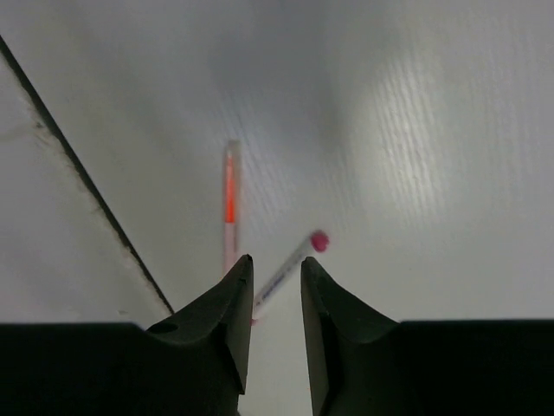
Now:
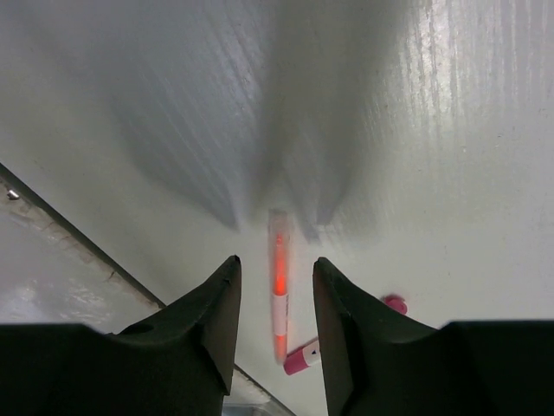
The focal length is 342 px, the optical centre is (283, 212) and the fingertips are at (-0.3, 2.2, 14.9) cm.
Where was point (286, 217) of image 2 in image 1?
[239, 148]
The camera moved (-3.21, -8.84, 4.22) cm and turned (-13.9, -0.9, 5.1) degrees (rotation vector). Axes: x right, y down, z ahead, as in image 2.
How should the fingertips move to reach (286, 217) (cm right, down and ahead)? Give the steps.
Same point in image 1: (239, 148)
Lens distortion: small
Without the rotation = (239, 148) rotated by (13.9, 0.9, -5.1) degrees = (231, 61)
Disparity in y = 61 - 217 = -156 px
Pixels from centre = 61 - 212 = -151 px
Depth = (focal length × move down - pixels from centre × move ahead) / disparity = (342 × (-8.84) - (-151) × 4.22) / (-156) = (-3023.28 - (-637.22)) / (-156) = -2386.06 / (-156) = 15.3 cm
Right of the camera = (x - centre x) × depth / focal length = (286 - 283) × 15.3 / 342 = 0.1 cm
Down from the camera = (y - centre y) × depth / focal length = (217 - 212) × 15.3 / 342 = 0.2 cm
Offset = (right, down, depth) - fingertips = (0.1, 0.2, 15.3) - (-0.3, 2.2, 14.9) = (0.4, -2.0, 0.4) cm
Between the fingers? no
